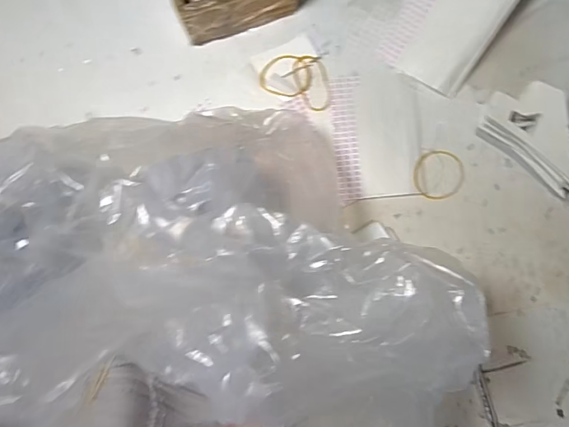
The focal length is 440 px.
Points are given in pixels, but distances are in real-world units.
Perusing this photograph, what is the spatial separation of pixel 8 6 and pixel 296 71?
11.12 inches

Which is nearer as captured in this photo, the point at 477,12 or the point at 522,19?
the point at 477,12

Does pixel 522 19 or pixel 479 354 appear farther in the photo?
pixel 522 19

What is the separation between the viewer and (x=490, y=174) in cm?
38.4

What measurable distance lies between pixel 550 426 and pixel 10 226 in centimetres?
42.7

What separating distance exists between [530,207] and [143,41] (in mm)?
376

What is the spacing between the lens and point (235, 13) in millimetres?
368

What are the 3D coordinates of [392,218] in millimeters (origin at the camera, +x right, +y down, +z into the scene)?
(93, 5, 385)

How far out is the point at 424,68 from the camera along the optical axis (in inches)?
15.17

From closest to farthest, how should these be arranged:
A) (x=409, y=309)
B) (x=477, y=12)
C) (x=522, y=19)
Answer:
(x=409, y=309) → (x=477, y=12) → (x=522, y=19)

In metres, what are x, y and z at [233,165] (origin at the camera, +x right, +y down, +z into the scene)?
(-0.034, -0.032, 0.292)

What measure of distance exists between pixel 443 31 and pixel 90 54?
31.9 cm

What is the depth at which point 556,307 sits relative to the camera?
369 millimetres

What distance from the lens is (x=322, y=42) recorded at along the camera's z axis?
401mm

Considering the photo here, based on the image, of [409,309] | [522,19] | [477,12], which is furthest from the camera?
[522,19]

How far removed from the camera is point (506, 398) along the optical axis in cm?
36.6

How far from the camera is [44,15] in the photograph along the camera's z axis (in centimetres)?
41.3

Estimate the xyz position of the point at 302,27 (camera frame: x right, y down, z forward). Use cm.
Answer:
(1.6, -16.9, 40.3)

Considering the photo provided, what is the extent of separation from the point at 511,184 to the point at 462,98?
3.29 inches

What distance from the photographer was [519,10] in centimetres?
40.2

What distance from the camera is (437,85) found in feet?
1.26

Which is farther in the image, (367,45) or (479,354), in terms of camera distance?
(367,45)

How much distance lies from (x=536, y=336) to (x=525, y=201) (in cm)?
11.1
